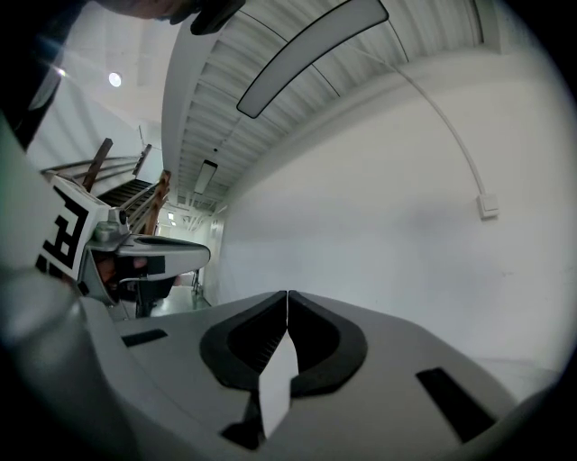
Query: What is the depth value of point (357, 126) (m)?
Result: Roughly 0.698 meters.
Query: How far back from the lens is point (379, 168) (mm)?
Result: It's roughly 570 millimeters from the lens.
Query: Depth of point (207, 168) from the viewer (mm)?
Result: Estimated at 1610 millimeters.
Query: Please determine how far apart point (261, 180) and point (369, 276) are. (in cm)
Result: Estimated: 145.9 centimeters.
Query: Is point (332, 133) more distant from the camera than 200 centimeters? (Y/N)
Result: N
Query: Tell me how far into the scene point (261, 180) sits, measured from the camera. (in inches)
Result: I'd estimate 61.4 inches.
